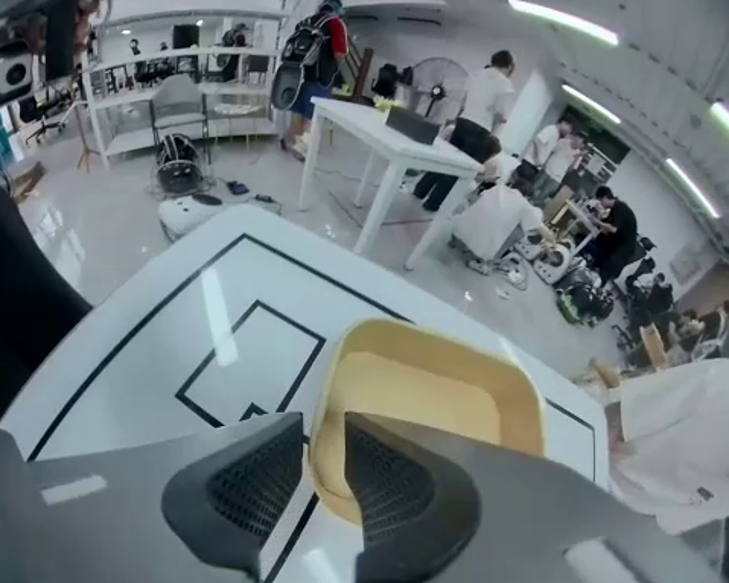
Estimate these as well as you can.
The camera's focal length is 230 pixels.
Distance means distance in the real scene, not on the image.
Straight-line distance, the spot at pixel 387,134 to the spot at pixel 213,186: 1.5 m.
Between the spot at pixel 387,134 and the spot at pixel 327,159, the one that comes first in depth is the spot at pixel 387,134.
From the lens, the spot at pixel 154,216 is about 1.2 m away.
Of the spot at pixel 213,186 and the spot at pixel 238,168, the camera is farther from the spot at pixel 238,168.
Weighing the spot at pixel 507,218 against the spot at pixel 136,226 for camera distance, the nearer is the spot at pixel 136,226.
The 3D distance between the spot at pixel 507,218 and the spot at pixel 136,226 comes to 2.6 m.
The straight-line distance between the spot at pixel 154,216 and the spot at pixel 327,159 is 1.9 m.
